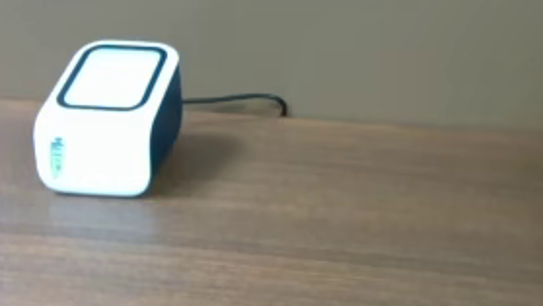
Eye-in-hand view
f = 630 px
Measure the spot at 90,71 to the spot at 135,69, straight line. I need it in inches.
1.4 in
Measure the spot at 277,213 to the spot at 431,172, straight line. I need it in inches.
5.6 in
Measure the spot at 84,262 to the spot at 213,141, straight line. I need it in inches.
7.5 in
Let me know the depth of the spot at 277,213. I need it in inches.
18.8 in
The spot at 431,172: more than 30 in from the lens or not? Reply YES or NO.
NO
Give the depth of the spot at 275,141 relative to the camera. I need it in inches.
23.2 in
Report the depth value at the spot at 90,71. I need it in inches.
21.2 in
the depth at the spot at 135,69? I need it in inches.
21.1 in
